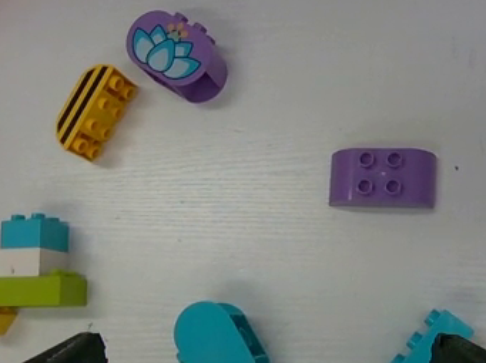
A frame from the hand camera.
> Turn the picture upside down. Is the purple brick at pixel <369, 177> now to the left or right of the green brick at pixel <61, 289>?
Left
> Going to the green brick at pixel <61, 289> after the teal oval lego at pixel <223, 355>, would the gripper head left or right?
Left
> If this shot were displayed mirrored, like a selfie preview, is the purple brick at pixel <369, 177> on the left or right of the teal oval lego at pixel <223, 355>?
Left
> If the photo is trimmed a little at a time from the top, which of the teal oval lego at pixel <223, 355> or the green brick at pixel <61, 289> gets cut off first?
The green brick
